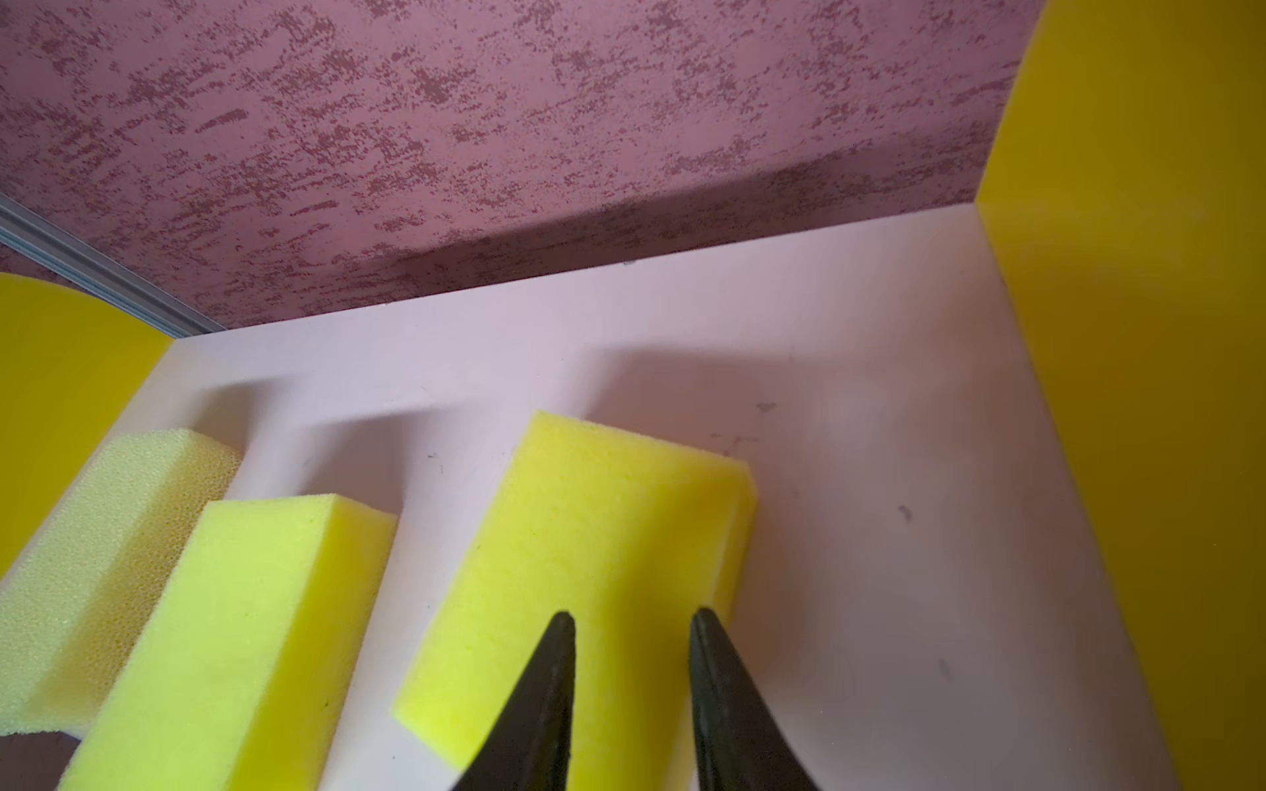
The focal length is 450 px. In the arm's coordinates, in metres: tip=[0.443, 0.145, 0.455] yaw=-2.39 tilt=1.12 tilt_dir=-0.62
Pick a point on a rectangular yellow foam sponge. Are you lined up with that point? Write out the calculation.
Rectangular yellow foam sponge: pixel (613, 531)
Going straight down, the gripper lands at: (633, 643)
Gap right in the image ≈ -0.004 m
Gap up in the image ≈ 0.023 m
Image right, in the arm's axes = (cos(yaw), sin(yaw)) = (cos(-2.39), sin(-2.39)) = (-0.731, -0.683)
Image up, in the arm's axes = (-sin(yaw), cos(yaw)) = (0.683, -0.731)
Move = gap right * image right + gap up * image up = -0.004 * (-0.731, -0.683) + 0.023 * (0.683, -0.731) = (0.019, -0.014) m
Target = tip + move = (0.443, 0.145) + (0.019, -0.014) = (0.462, 0.131) m
Distance to move = sqrt(0.019^2 + (-0.014)^2) = 0.024 m
Lined up (within 0.02 m)? 0.024 >= 0.02, so no
